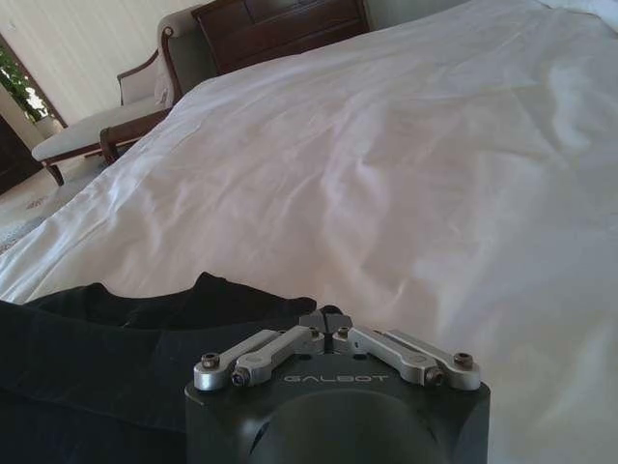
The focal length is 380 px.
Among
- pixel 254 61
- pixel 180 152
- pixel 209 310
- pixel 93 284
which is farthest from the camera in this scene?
pixel 254 61

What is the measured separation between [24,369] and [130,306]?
105 millimetres

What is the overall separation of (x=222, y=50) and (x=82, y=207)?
7.726 ft

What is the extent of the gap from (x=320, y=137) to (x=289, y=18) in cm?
235.9

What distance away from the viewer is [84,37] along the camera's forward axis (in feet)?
11.014

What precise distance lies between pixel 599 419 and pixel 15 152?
5428 mm

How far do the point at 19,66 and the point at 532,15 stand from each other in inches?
176.56

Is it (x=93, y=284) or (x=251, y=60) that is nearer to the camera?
(x=93, y=284)

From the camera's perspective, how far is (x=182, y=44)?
8.834ft

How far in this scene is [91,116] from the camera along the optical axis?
3689 mm

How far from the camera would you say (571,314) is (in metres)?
0.244

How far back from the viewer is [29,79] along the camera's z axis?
3.698 meters

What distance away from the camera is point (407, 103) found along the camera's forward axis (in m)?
0.566

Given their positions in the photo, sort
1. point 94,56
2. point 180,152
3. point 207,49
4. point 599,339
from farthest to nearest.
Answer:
1. point 94,56
2. point 207,49
3. point 180,152
4. point 599,339

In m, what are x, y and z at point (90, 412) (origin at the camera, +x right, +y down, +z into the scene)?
(-0.167, 0.139, 0.293)

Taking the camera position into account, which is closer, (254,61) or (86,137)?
(254,61)

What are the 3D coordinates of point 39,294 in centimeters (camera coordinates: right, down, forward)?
(-34.4, 7.7, 48.7)

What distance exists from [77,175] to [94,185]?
128.56 inches

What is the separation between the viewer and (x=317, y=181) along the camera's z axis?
0.499m

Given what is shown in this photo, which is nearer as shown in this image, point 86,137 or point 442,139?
point 442,139

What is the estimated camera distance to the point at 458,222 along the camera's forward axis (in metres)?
0.349

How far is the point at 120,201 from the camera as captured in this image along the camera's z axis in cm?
67.9

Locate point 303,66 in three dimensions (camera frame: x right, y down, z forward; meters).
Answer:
(0.000, -0.467, 1.043)
